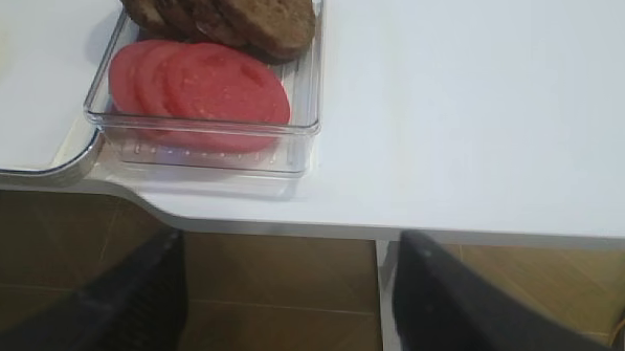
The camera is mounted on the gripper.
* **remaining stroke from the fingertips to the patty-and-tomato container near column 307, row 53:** 27.8cm
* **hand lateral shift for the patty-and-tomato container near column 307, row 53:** 1.3cm right
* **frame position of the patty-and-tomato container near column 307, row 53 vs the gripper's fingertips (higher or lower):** higher
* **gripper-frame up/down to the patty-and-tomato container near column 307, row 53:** 0.3cm up
